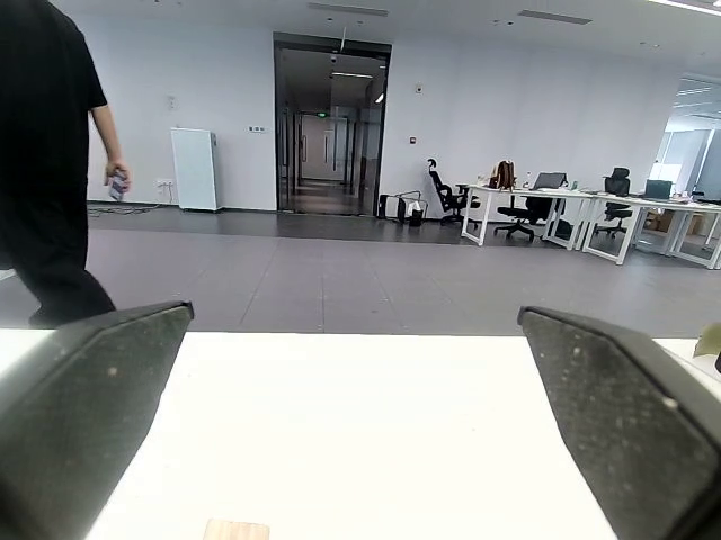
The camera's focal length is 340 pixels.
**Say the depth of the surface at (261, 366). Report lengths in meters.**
roughly 0.380 meters

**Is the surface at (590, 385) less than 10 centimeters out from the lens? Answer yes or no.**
yes

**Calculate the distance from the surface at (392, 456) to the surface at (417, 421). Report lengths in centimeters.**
roughly 5.0 centimeters

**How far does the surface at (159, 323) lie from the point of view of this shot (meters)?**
roughly 0.086 meters

